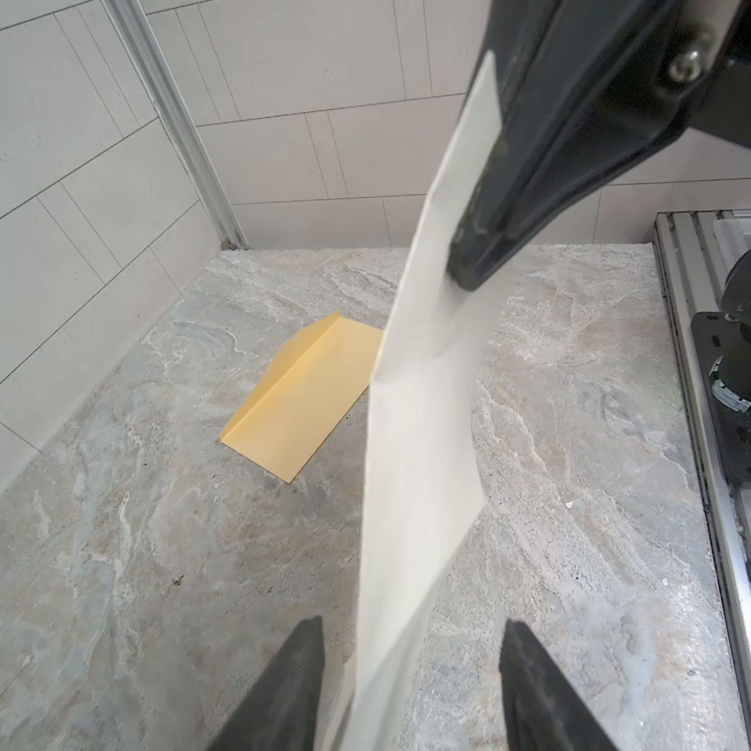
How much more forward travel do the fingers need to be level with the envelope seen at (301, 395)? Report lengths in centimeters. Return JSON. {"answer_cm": 38.8}
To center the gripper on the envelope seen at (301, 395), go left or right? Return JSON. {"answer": "left"}
